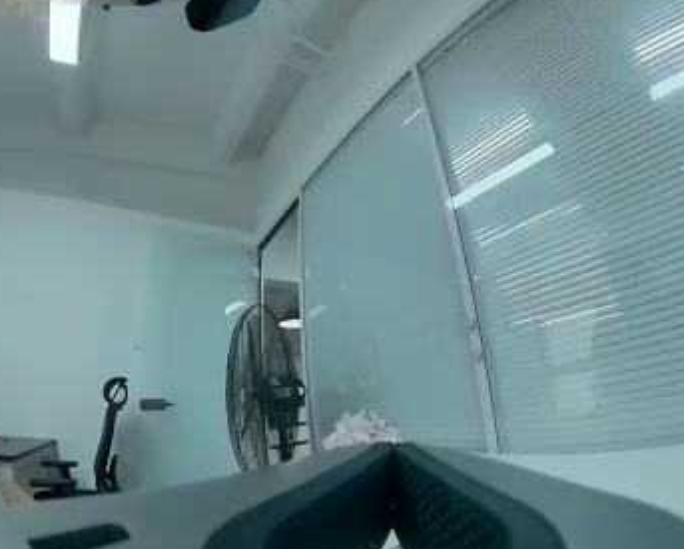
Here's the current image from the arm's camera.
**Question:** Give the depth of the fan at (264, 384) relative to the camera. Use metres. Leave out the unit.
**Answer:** 1.23

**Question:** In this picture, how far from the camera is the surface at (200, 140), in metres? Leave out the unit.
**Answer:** 2.88

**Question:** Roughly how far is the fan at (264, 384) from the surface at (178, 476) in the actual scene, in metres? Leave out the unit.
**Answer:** 1.40

